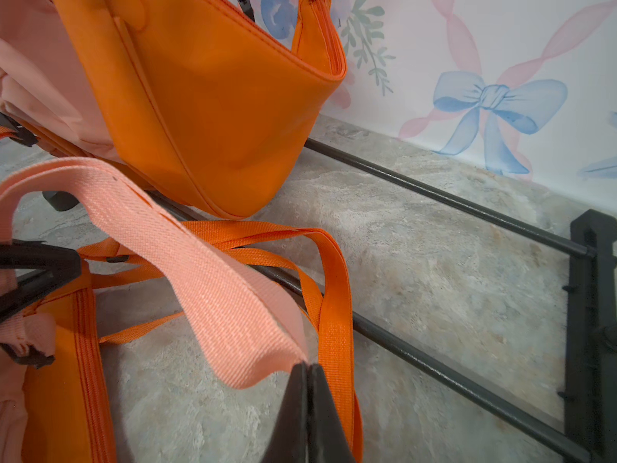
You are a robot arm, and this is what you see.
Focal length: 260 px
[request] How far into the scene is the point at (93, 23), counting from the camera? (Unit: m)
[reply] 0.12 metres
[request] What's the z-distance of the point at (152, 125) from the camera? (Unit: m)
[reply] 0.16 metres
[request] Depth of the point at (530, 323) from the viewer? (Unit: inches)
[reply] 10 inches
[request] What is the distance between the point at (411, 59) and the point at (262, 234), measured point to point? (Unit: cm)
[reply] 31 centimetres
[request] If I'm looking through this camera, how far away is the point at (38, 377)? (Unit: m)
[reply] 0.20 metres
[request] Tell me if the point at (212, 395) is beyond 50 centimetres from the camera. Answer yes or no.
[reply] No
